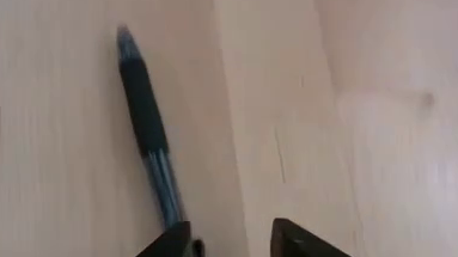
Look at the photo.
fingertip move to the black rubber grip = left: 2.8 cm, then up: 3.2 cm, then forward: 5.1 cm
